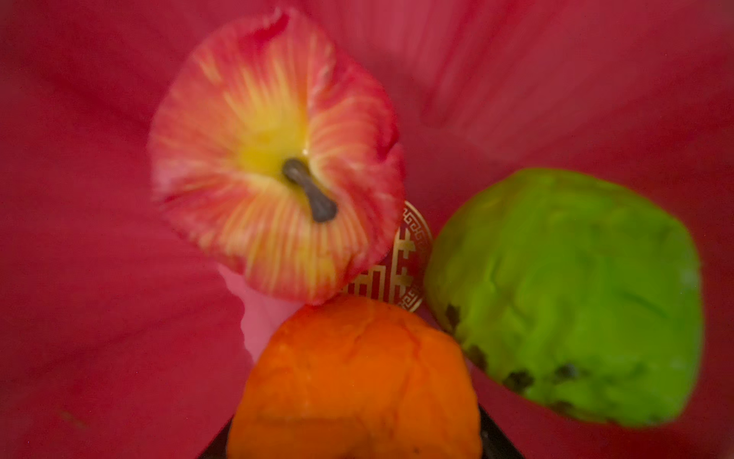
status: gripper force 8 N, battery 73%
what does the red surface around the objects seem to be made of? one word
plastic

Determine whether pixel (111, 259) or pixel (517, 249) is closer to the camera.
Pixel (517, 249)

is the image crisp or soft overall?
soft and a bit blurry

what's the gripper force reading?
8 N

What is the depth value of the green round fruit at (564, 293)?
5.7 centimeters

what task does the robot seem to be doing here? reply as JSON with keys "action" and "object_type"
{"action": "pick or place", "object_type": "fruit"}

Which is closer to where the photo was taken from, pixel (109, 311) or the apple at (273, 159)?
The apple at (273, 159)

